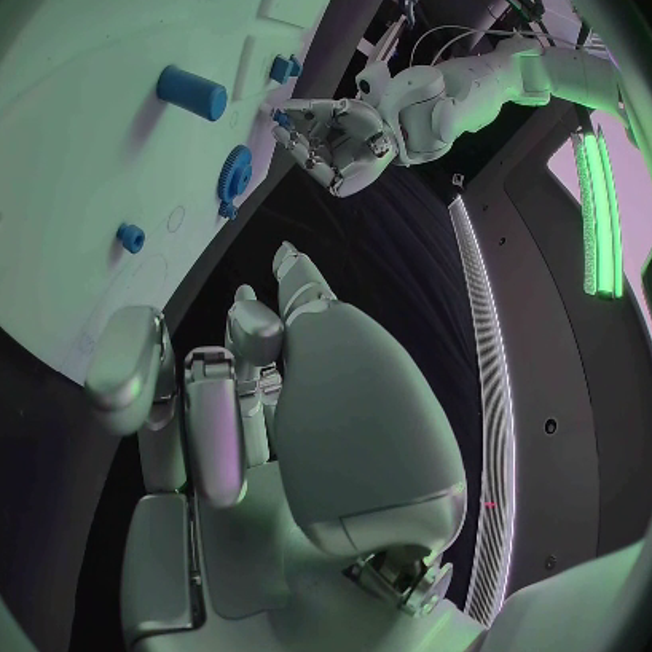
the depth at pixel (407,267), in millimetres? 1221 millimetres
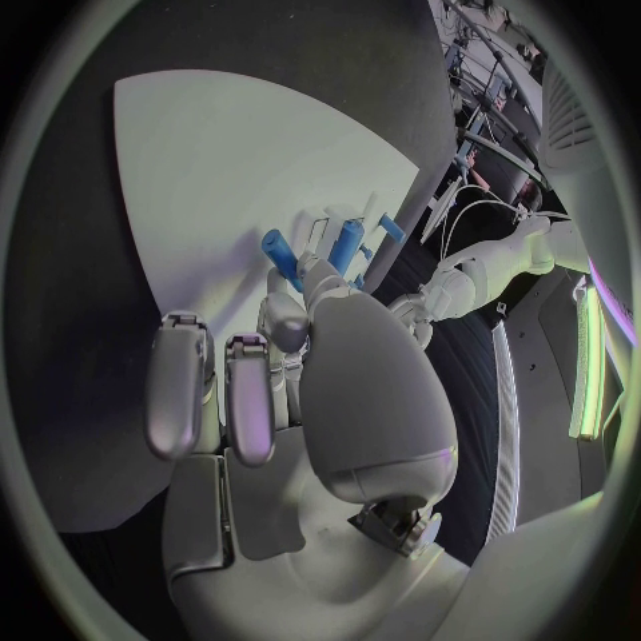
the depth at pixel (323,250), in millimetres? 169 millimetres
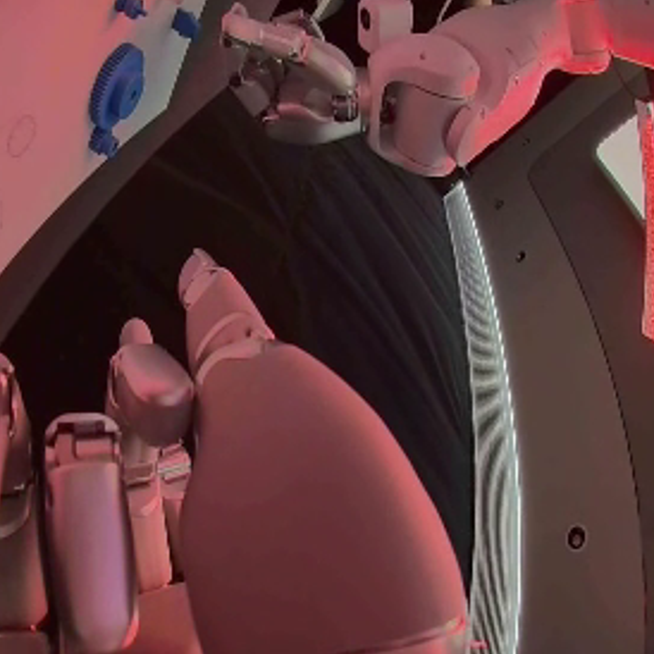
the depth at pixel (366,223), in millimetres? 1421 millimetres
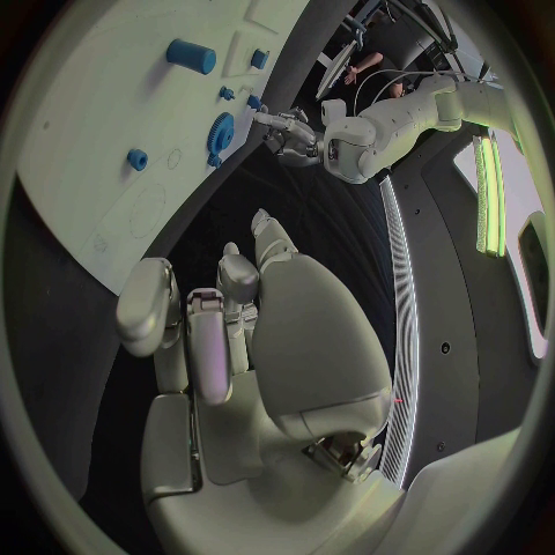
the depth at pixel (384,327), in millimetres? 1174 millimetres
